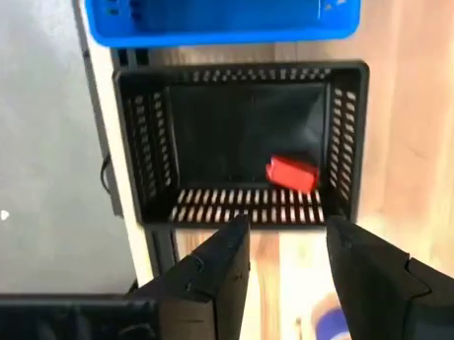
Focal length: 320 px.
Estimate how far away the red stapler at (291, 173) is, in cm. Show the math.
Physical span: about 4.0 cm
Edge pixels: (265, 166), (316, 181)
Span in the image = sqrt((316 - 265)^2 + (181 - 166)^2) = 53 px
Distance from the camera = focal length * physical span / span in the image = 320 * 4.0 / 53 = 24.2 cm
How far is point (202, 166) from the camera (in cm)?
26.5
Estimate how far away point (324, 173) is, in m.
0.256
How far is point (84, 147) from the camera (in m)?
1.056
